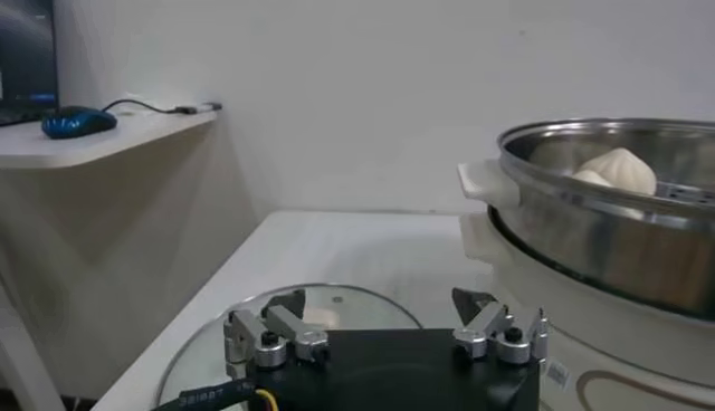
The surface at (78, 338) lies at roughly 102 centimeters from the camera.
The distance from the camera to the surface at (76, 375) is 109 centimeters.
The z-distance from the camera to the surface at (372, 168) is 71 centimeters.
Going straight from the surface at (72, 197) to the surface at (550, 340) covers 99 centimeters.
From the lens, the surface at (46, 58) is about 67 centimeters away.
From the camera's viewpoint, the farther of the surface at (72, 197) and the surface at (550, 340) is the surface at (72, 197).
